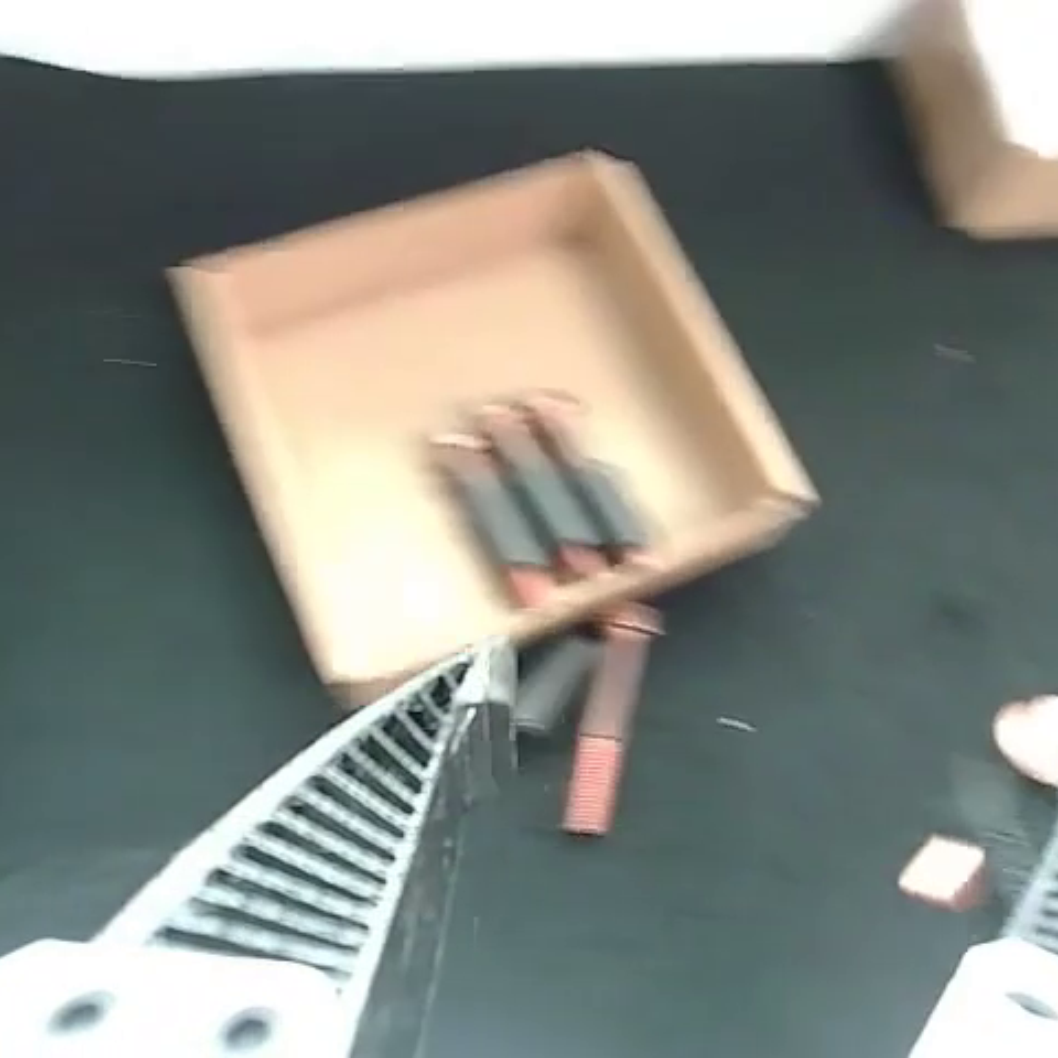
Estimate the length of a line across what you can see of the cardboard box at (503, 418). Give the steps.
Real size ≈ 15.0 cm
Edges: (425, 198), (576, 620)
Size in the image = √((576 − 425)² + (620 − 198)²) = 448 px
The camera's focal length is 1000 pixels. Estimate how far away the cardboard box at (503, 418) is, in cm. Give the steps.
Distance from the camera = focal length × real size ÷ size in the image = 1000 × 15.0 ÷ 448 = 33.5 cm
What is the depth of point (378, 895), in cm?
8.6
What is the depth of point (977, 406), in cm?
38.5
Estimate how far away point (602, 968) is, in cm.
29.6
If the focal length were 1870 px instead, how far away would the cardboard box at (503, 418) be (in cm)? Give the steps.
Distance from the camera = focal length × real size ÷ size in the image = 1870 × 15.0 ÷ 448 = 62.6 cm
